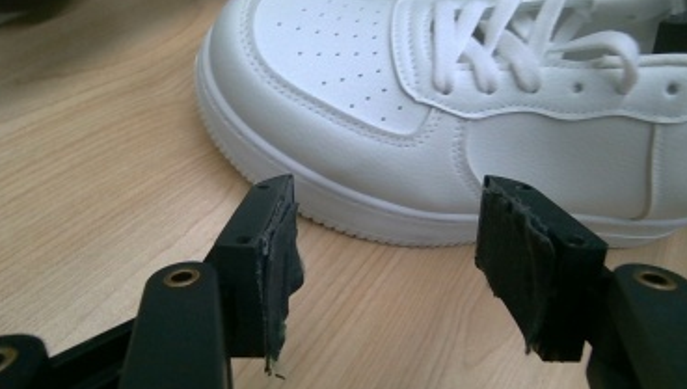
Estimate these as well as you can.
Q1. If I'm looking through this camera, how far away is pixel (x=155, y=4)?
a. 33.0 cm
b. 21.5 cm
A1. b

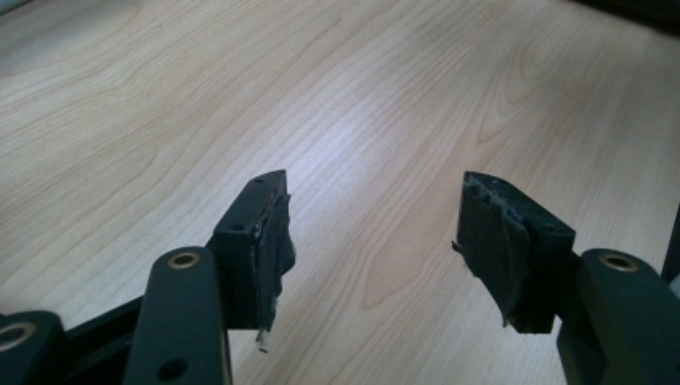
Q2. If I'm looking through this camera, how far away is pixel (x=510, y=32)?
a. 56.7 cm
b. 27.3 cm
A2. b

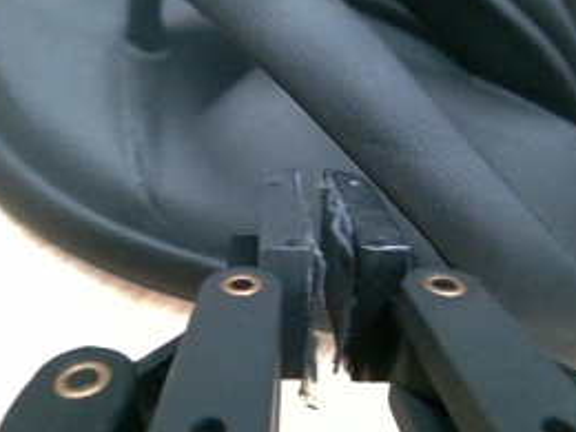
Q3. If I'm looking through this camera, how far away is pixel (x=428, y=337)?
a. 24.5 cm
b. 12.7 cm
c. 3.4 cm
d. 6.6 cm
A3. d

